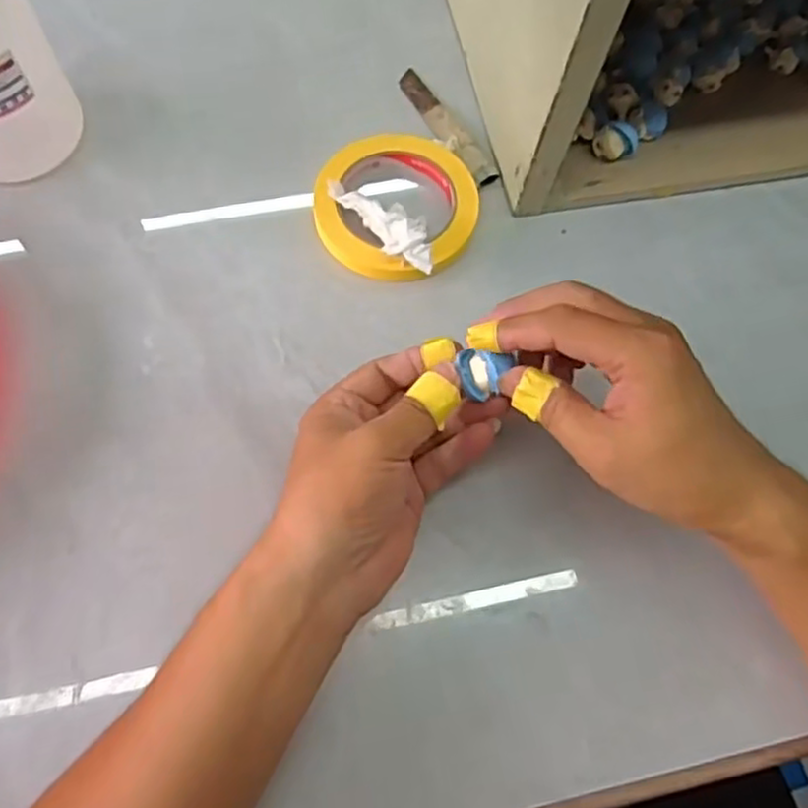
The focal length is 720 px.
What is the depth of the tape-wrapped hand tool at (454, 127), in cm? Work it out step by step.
Edge pixels: (401, 76), (494, 181)
Actual size across the line of sight ≈ 10.3 cm
Size in pixels = √((494 − 401)² + (181 − 76)²) = 140 px
Distance from the camera = focal length × actual size / size in pixels = 720 × 10.3 / 140 = 53.0 cm
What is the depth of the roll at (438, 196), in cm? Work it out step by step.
Edge pixels: (312, 207), (479, 207)
Actual size across the line of sight ≈ 11.3 cm
Size in pixels = 479 − 312 = 167 px
Distance from the camera = focal length × actual size / size in pixels = 720 × 11.3 / 167 = 48.7 cm
